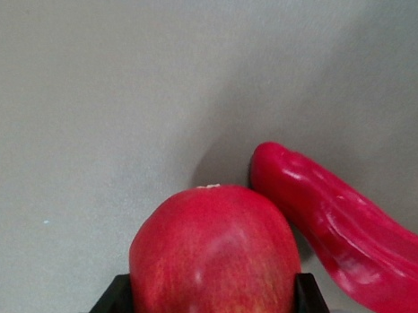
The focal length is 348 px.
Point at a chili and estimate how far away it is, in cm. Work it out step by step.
Pixel: (368, 244)
Edge pixels: (349, 295), (398, 223)
Size in the image = √((398 − 349)² + (295 − 223)²) = 87 px
Actual size ≈ 3.6 cm
Distance from the camera = focal length × actual size / size in the image = 348 × 3.6 / 87 = 14.4 cm
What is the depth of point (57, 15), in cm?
17.0
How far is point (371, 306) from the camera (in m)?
0.139
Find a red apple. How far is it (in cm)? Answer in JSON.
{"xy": [214, 276], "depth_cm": 11.7}
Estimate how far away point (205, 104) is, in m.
0.175
